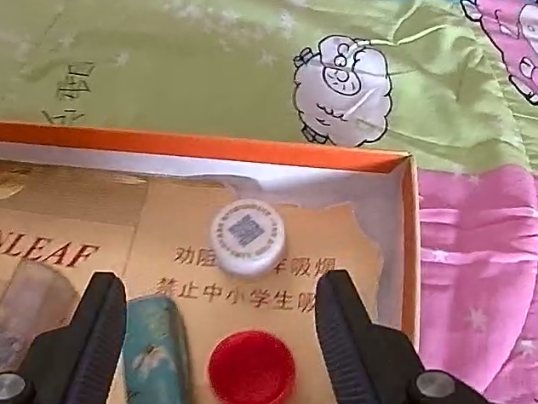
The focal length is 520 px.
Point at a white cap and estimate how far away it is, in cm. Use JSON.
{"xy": [249, 234], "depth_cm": 20.1}
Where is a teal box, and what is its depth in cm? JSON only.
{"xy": [160, 399], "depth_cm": 16.5}
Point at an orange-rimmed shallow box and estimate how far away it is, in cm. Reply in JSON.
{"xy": [409, 254], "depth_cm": 17.3}
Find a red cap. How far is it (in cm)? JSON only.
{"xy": [252, 371], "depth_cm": 17.1}
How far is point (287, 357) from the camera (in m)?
0.17
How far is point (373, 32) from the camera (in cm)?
28.1
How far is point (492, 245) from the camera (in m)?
0.19
